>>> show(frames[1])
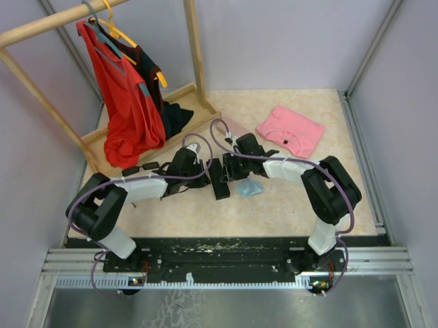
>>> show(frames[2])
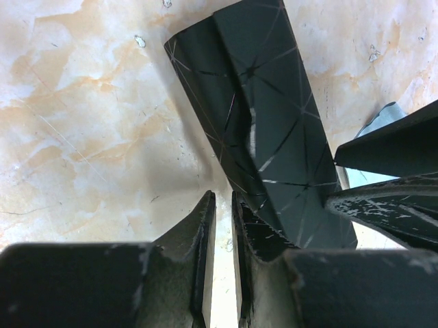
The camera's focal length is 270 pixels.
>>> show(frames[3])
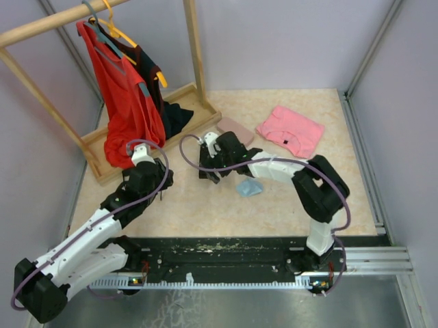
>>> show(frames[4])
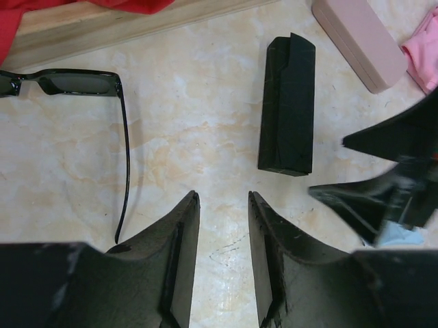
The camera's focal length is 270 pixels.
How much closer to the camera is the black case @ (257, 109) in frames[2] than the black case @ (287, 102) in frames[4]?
17.6 centimeters
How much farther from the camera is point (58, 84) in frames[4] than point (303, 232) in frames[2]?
9.3 centimeters
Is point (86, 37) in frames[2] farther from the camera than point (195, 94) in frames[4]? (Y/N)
N
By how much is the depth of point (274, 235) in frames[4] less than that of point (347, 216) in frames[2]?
4.9 centimeters
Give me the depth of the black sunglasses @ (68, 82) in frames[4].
23.2 centimeters
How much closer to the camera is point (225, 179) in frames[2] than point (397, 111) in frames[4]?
24.7 centimeters
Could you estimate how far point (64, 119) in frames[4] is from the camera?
25.0 centimeters
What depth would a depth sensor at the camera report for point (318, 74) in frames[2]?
17.7 centimeters
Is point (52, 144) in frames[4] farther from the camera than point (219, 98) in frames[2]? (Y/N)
Y
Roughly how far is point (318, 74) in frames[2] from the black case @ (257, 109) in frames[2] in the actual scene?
8.6 centimeters
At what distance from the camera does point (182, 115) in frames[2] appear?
14.4 centimeters
